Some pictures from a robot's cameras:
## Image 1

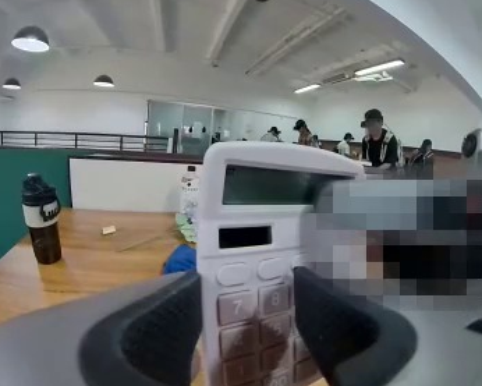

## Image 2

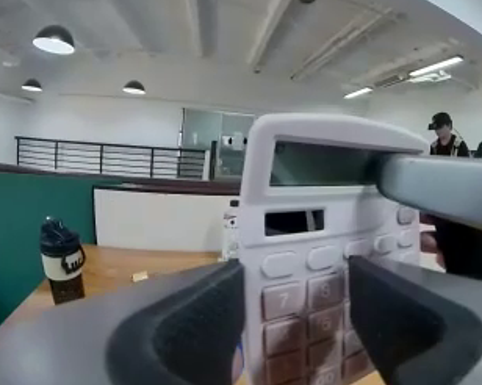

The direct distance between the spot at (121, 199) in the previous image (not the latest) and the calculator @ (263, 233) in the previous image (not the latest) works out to eighty-three centimetres.
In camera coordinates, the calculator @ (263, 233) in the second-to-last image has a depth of eleven centimetres.
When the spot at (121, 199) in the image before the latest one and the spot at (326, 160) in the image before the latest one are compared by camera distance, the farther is the spot at (121, 199) in the image before the latest one.
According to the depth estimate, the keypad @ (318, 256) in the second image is eleven centimetres from the camera.
